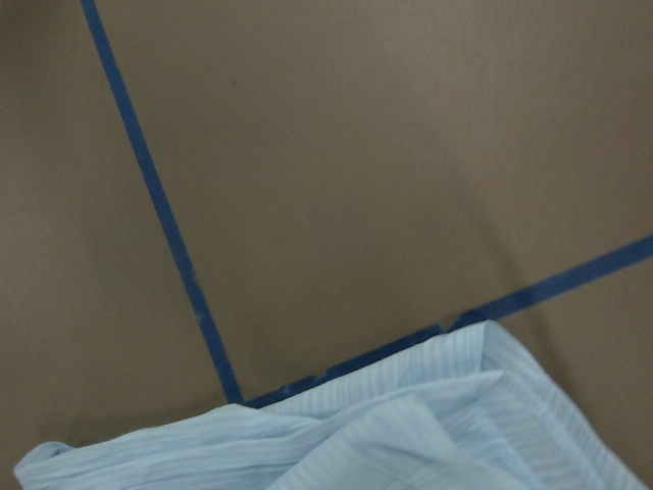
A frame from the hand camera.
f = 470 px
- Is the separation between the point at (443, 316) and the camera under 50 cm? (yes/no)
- yes
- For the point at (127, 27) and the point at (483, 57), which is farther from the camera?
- The point at (127, 27), it's more distant.
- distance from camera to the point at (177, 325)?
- About 28.3 cm.
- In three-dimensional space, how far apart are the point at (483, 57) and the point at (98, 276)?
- About 26.4 cm, straight-line.
